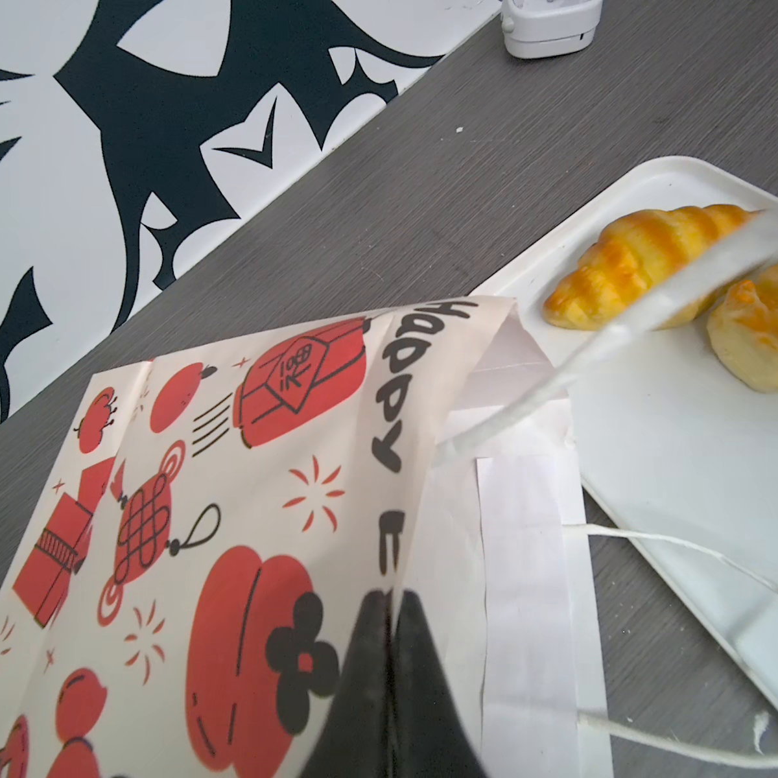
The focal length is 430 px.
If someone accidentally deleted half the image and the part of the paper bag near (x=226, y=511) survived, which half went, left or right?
right

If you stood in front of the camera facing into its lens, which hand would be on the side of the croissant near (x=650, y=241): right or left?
left

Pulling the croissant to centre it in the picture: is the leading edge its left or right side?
left

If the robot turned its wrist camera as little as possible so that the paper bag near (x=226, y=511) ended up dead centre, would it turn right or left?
left

